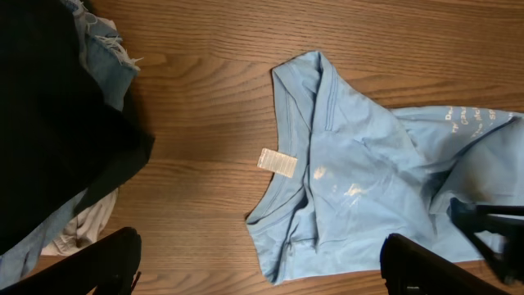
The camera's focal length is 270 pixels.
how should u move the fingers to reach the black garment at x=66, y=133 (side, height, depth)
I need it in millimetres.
left: 108 / up: 15 / forward: 63
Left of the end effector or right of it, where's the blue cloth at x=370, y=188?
right
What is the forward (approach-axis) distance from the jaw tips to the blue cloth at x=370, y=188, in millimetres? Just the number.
223
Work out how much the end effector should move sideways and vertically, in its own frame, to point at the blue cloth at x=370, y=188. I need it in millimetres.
right: 143 / down: 131
